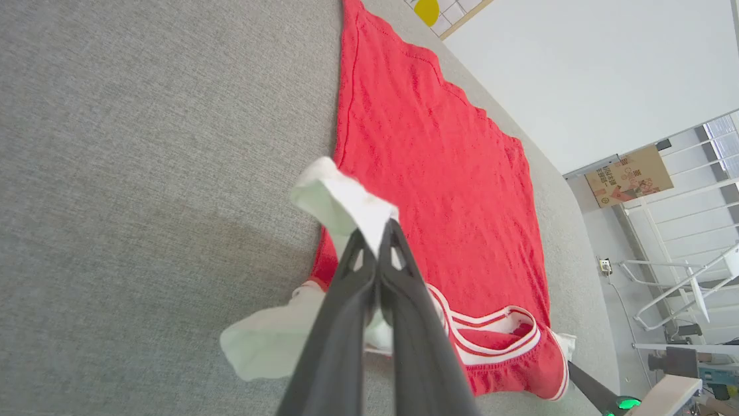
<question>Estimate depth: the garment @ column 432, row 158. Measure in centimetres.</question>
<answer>The depth is 30.2 cm.</answer>
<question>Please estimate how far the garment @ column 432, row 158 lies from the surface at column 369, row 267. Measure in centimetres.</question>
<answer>It's about 23.8 cm.</answer>
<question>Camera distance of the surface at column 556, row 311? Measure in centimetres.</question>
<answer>Estimated at 41.5 cm.</answer>
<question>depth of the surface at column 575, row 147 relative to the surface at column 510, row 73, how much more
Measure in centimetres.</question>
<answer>It's 32.5 cm farther away.</answer>
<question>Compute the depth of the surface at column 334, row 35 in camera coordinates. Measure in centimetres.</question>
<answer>Its depth is about 26.5 cm.</answer>
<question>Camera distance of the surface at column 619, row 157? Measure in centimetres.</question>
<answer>Maybe 158.1 cm.</answer>
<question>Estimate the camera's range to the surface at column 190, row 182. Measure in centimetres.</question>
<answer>It's about 16.2 cm away.</answer>
